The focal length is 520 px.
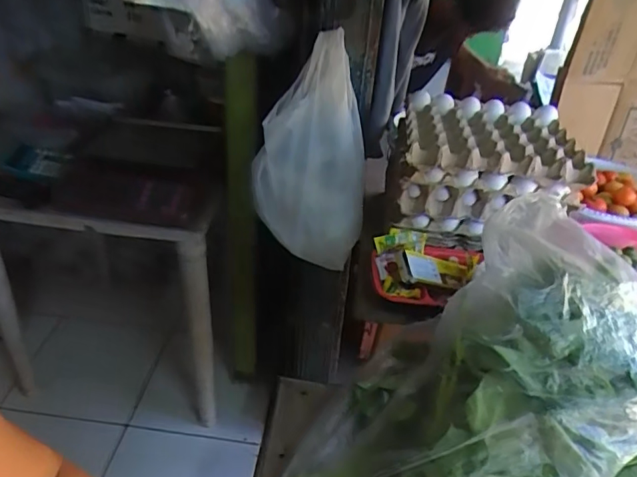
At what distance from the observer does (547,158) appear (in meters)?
0.844

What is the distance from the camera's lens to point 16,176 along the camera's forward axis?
1.250 meters

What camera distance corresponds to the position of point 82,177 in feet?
4.130

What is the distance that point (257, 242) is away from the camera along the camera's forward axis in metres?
1.416

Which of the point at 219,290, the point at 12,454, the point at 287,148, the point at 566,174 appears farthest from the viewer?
the point at 219,290

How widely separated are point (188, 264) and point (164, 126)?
42.9cm

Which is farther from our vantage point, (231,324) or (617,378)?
(231,324)

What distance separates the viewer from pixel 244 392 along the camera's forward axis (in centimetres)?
160.3

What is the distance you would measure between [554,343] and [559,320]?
2.3cm

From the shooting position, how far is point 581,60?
3.466 feet

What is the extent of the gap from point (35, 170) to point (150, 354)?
66.1 centimetres

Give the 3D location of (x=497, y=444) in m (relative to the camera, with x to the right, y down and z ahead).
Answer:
(0.181, 0.208, 0.526)

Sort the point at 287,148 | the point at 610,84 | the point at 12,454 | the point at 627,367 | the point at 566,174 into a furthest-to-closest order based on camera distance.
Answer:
the point at 610,84, the point at 287,148, the point at 566,174, the point at 627,367, the point at 12,454

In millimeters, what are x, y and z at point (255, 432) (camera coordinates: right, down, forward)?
(-181, 556, 1493)

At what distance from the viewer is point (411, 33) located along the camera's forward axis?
1.381m

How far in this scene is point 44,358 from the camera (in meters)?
1.708

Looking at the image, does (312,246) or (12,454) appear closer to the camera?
(12,454)

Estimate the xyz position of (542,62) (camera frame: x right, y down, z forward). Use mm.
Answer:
(900, -707, 2087)

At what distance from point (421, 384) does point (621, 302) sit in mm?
238

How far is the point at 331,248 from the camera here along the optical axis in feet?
3.199

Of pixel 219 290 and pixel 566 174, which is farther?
pixel 219 290

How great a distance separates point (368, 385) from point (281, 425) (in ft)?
0.598

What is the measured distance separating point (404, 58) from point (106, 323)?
1269 mm
